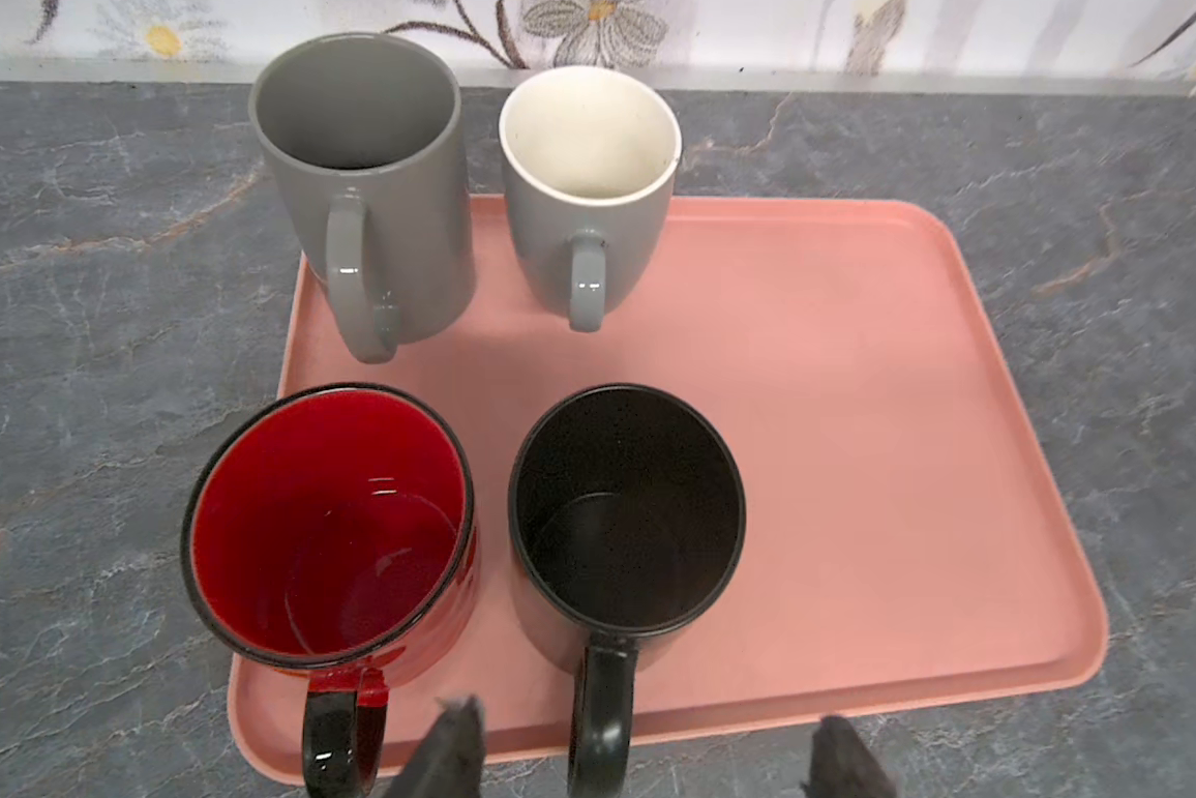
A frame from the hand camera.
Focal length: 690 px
If a hook dragged the pink tray at 866,436 horizontally until it lined up with the picture's centre, would it move right or left?
=> Left.
If a level laser beam moves upward across the image from its bottom, which of the tall grey mug at 371,198 or the red mug at 328,533 does it cross first?
=> The red mug.
Counting pixel columns from the left edge, does the red mug at 328,533 come after the middle column?
=> No.
If this photo were printed as a transparency, would the red mug at 328,533 appear on the left or right when viewed face-up?
=> Left.
Turn the image upside down: which of the tall grey mug at 371,198 or the red mug at 328,533 would now appear higher?
=> The red mug.
